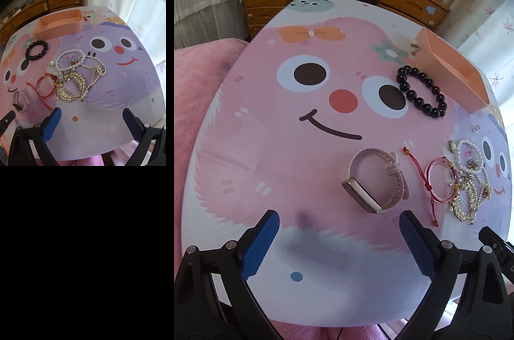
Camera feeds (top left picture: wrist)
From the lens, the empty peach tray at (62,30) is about 220 mm away.
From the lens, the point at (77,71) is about 212 mm away.
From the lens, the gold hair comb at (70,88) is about 201 mm away.
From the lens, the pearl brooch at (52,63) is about 217 mm away.
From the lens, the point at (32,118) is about 176 mm away.
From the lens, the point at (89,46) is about 237 mm away.
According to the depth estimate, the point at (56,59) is 220 mm from the camera.
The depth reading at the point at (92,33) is 253 mm.
